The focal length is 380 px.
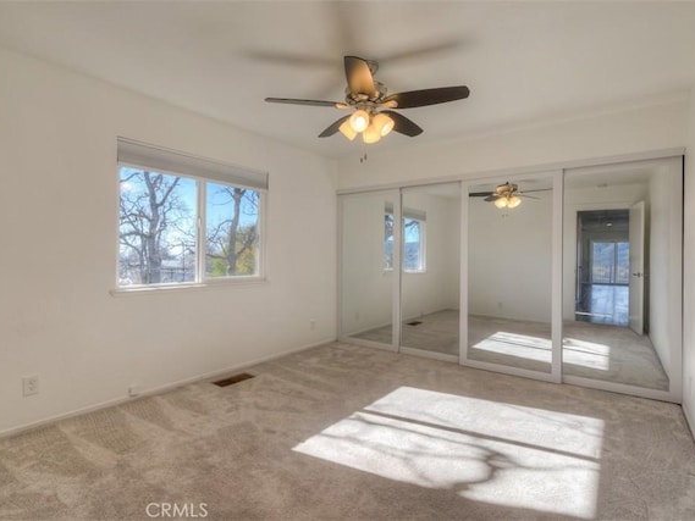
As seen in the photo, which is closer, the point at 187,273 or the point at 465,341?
the point at 187,273

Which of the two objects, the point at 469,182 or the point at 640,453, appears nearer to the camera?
the point at 640,453

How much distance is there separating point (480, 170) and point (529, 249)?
0.98 meters

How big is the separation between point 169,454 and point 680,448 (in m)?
3.10

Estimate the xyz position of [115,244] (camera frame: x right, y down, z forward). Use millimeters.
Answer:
(-1798, -123, 2875)

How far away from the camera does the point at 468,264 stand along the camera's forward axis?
4.15m

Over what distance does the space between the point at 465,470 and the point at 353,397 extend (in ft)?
3.92

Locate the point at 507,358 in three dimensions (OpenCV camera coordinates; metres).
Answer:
(1.65, 1.01, 3.92)

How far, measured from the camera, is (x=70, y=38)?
2233 mm

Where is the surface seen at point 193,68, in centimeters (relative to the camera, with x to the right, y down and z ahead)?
(-107, -134, 260)

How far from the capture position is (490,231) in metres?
4.14

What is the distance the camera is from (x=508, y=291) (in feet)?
13.6

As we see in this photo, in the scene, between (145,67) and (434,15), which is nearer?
(434,15)

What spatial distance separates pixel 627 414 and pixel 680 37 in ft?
8.35

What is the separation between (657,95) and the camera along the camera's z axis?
119 inches

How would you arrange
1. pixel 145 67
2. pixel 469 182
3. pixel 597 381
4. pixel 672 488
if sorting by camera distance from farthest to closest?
pixel 469 182
pixel 597 381
pixel 145 67
pixel 672 488

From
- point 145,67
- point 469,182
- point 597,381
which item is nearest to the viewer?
point 145,67

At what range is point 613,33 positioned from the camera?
2.22 meters

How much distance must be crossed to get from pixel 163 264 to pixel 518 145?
355cm

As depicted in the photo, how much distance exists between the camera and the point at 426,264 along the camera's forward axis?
4702mm

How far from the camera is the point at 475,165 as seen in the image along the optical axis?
402 centimetres

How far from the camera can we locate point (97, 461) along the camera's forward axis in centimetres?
210

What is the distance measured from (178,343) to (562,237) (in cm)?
369
